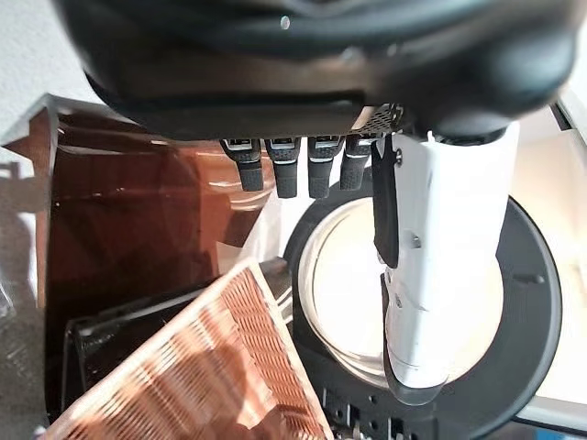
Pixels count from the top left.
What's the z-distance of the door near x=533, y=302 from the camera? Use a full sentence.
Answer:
From the lens, the door near x=533, y=302 is about 32.7 cm away.
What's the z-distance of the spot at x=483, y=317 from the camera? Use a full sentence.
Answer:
From the lens, the spot at x=483, y=317 is about 35.0 cm away.
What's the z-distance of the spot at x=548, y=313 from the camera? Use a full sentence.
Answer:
From the lens, the spot at x=548, y=313 is about 31.8 cm away.
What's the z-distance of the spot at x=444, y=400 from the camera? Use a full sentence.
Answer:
From the lens, the spot at x=444, y=400 is about 35.7 cm away.
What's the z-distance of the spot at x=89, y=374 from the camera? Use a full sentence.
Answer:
From the lens, the spot at x=89, y=374 is about 26.9 cm away.
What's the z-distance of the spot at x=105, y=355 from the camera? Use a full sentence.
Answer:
From the lens, the spot at x=105, y=355 is about 28.0 cm away.
